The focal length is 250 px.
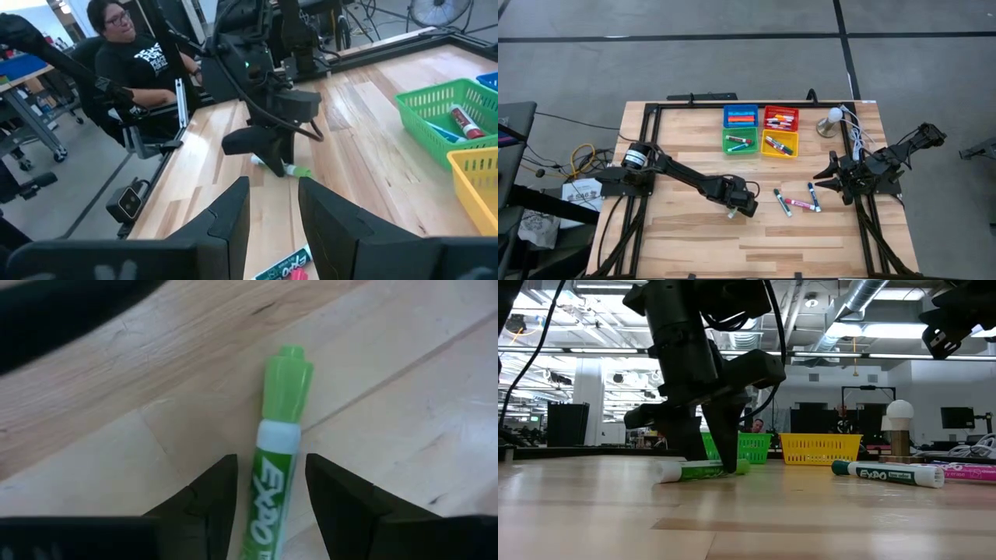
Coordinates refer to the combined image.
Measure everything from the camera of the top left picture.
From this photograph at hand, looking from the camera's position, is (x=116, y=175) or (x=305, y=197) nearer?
(x=305, y=197)

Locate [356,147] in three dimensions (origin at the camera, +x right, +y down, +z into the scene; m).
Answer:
(0.180, 0.011, 0.428)

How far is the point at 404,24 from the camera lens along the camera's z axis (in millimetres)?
3259

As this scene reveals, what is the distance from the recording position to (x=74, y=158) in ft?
10.030

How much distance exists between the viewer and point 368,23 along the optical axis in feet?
11.477

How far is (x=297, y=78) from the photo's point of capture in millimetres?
714

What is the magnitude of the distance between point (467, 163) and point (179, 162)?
493 mm

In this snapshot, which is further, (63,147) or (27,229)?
(63,147)

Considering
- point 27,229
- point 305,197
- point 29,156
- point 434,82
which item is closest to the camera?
point 305,197

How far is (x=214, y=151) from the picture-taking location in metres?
0.558

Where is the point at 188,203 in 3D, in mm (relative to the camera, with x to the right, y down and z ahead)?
(-107, 108, 441)

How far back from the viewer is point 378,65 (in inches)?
26.70

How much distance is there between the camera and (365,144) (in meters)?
0.430

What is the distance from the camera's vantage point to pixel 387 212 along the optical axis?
0.312 meters

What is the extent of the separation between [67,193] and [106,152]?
62.9cm

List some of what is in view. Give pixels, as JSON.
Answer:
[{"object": "person", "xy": [133, 63]}]

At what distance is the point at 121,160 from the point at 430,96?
2775 millimetres

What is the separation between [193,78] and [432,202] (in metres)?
0.662
